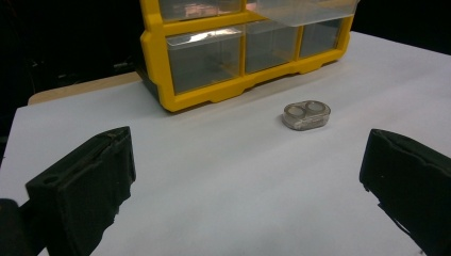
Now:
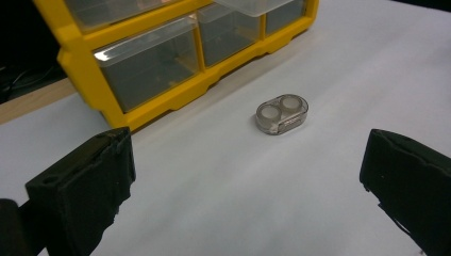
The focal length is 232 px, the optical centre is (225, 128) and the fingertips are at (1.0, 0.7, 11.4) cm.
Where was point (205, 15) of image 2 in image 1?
[252, 28]
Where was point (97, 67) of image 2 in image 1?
[166, 49]
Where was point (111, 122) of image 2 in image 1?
[163, 97]
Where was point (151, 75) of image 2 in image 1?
[198, 74]
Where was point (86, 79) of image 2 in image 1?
[156, 56]
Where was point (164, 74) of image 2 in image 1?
[208, 74]
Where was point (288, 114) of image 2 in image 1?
[312, 115]
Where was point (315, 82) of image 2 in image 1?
[339, 98]
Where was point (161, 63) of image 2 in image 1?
[206, 68]
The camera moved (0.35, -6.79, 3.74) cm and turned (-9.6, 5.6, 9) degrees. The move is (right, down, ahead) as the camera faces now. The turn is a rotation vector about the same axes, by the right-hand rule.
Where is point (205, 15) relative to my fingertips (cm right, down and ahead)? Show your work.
In image 1: (252, 28)
Lens distortion: small
With the camera's turn undone = (252, 28) rotated by (9.6, -5.6, -9) degrees = (210, -23)
Shift in y = -23 - 15 = -38 px
Pixels from centre = -23 - 128 = -151 px
Depth = (focal length × move down - pixels from centre × move ahead) / shift = (232 × (-6.79) - (-151) × 3.74) / (-38) = (-1575.28 - (-564.74)) / (-38) = -1010.54 / (-38) = 26.6 cm
Right of the camera = (x - centre x) × depth / focal length = (205 - 225) × 26.6 / 232 = -2.3 cm
Down from the camera = (y - centre y) × depth / focal length = (15 - 128) × 26.6 / 232 = -13.0 cm
Offset = (right, down, depth) - fingertips = (-2.3, -13.0, 26.6) - (1.0, 0.7, 11.4) = (-3.3, -13.7, 15.2) cm
Between the fingers? no
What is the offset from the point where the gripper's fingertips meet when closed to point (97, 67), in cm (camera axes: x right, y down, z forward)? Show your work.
In image 1: (166, 49)
Lens distortion: small
With the camera's turn undone = (166, 49) rotated by (9.6, -5.6, -9) degrees = (119, 13)
Shift in y = 13 - 67 = -54 px
Pixels from centre = 13 - 128 = -115 px
Depth = (focal length × move down - pixels from centre × move ahead) / shift = (232 × (-6.79) - (-115) × 3.74) / (-54) = (-1575.28 - (-430.1)) / (-54) = -1145.18 / (-54) = 21.2 cm
Right of the camera = (x - centre x) × depth / focal length = (97 - 225) × 21.2 / 232 = -11.7 cm
Down from the camera = (y - centre y) × depth / focal length = (67 - 128) × 21.2 / 232 = -5.6 cm
Offset = (right, down, depth) - fingertips = (-11.7, -5.6, 21.2) - (1.0, 0.7, 11.4) = (-12.7, -6.3, 9.8) cm
Between the fingers? no
